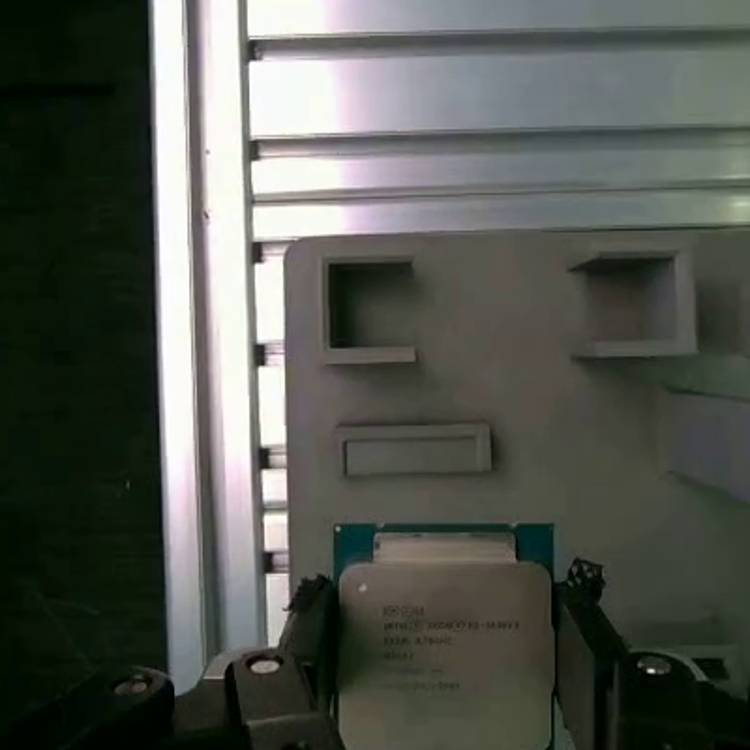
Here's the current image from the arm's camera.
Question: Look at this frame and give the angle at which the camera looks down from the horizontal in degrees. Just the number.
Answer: 89

